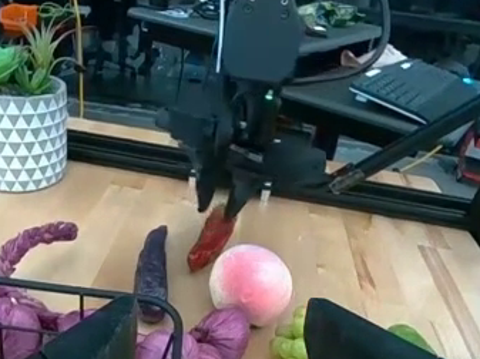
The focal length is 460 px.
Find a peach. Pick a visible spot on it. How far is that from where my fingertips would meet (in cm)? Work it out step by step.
Where the fingertips would meet: at (225, 321), depth ≈ 11.0 cm
Peach: at (249, 281), depth ≈ 41.2 cm
Ahead = object depth − fingertip depth = 41.2 − 11.0 = 30.2 cm
Right of the fingertips ≈ 5.0 cm
Down from the fingertips ≈ 1.7 cm
Distance = √(ahead² + right² + down²) = √(30.2² + 5.0² + 1.7²) = 30.7 cm
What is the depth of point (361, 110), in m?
0.902
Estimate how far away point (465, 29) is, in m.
3.145
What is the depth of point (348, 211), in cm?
68.0
